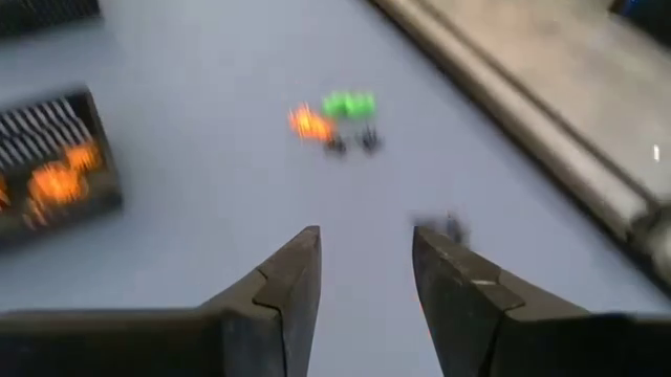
Measured left/right from the fingertips, the orange scrap at column 312, row 127 sits 3.3 cm left.
The remaining forward travel before the fingers are even with the orange scrap at column 312, row 127 is 25.7 cm.
